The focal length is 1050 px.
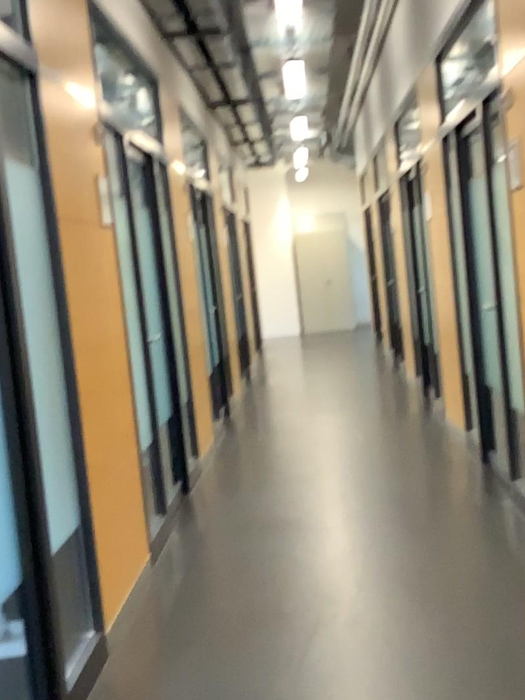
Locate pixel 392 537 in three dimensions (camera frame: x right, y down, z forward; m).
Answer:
(0.60, 0.87, 4.88)

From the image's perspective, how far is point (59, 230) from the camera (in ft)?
12.6

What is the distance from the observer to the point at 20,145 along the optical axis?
3.35m

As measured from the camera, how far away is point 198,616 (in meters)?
4.13

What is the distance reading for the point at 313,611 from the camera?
3.99m

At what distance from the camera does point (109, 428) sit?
163 inches

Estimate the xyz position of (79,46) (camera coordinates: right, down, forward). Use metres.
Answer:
(-0.75, -1.25, 4.40)

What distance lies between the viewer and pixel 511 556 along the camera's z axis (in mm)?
4393

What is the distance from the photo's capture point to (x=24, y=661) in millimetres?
3539

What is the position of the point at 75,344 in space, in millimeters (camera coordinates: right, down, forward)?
(-675, -22, 3872)

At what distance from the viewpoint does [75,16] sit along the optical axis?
4407 millimetres

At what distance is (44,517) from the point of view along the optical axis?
3.35m
